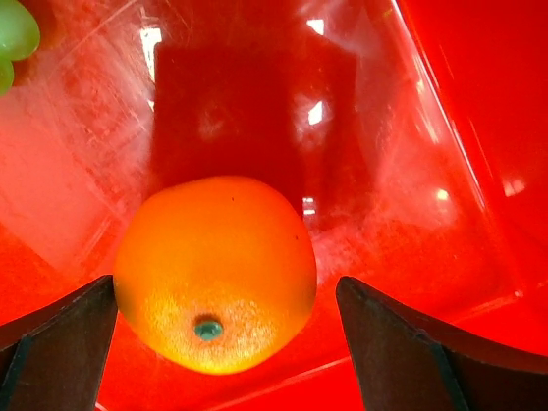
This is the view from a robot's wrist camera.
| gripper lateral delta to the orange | Left: 0.4 cm |
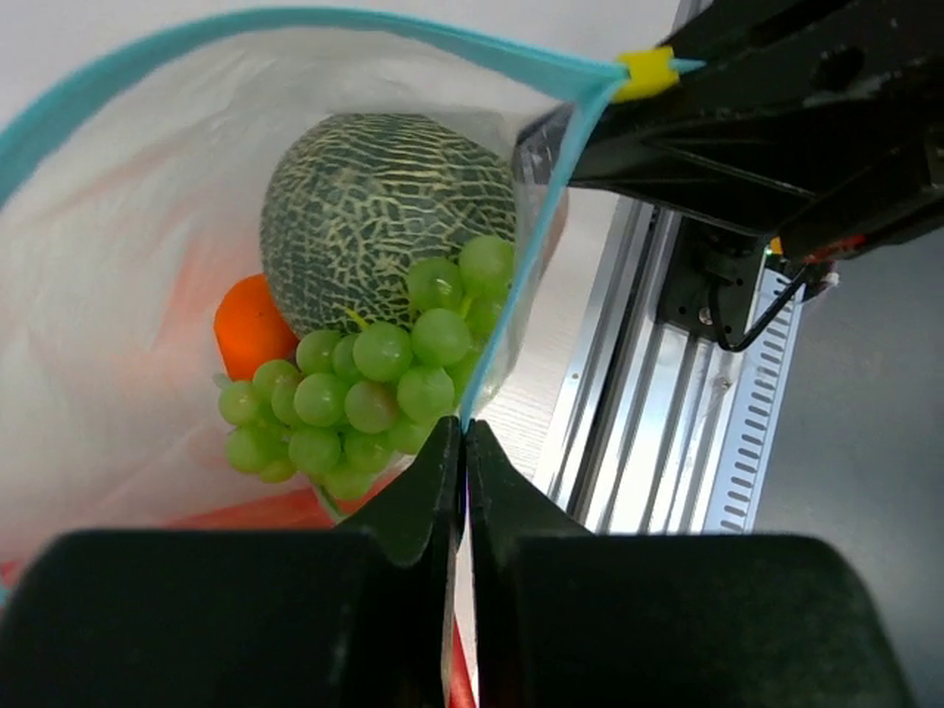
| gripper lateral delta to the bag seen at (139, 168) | Left: 22.0 cm |
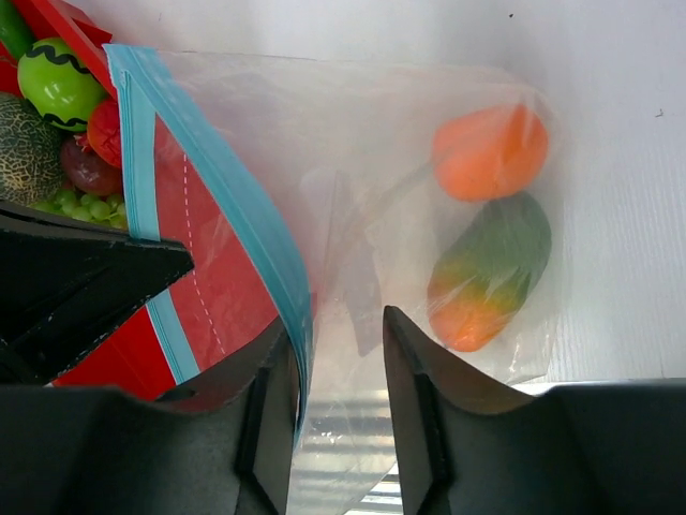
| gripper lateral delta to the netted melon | Left: 29.6 cm |
